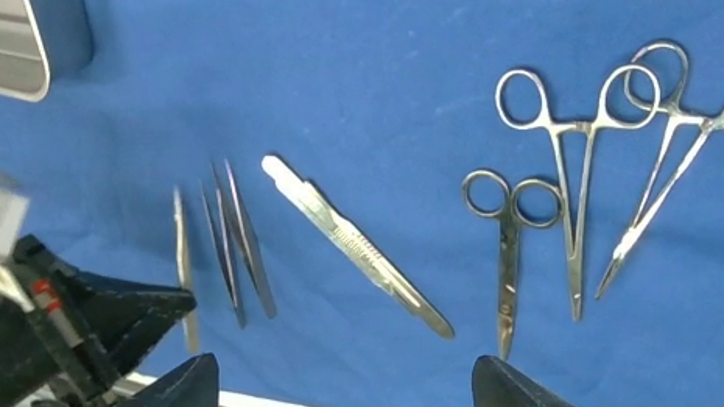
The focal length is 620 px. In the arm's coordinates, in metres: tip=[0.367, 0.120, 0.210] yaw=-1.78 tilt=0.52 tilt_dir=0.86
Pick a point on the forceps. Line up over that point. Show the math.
Forceps: at (576, 251)
Where the gripper would land: (532, 110)
Offset right in the image ≈ 0.035 m
Offset up in the image ≈ -0.067 m
Image right, in the arm's axes = (cos(yaw), sin(yaw)) = (cos(-1.78), sin(-1.78)) = (-0.208, -0.978)
Image up, in the arm's axes = (-sin(yaw), cos(yaw)) = (0.978, -0.208)
Move = offset right * image right + offset up * image up = 0.035 * (-0.208, -0.978) + (-0.067) * (0.978, -0.208) = (-0.073, -0.020) m
New position = tip + move = (0.367, 0.120) + (-0.073, -0.020) = (0.294, 0.100) m
Distance to move = sqrt((-0.073)^2 + (-0.020)^2) = 0.076 m
Lined up to begin with (within 0.02 m)? 0.076 >= 0.02, so no
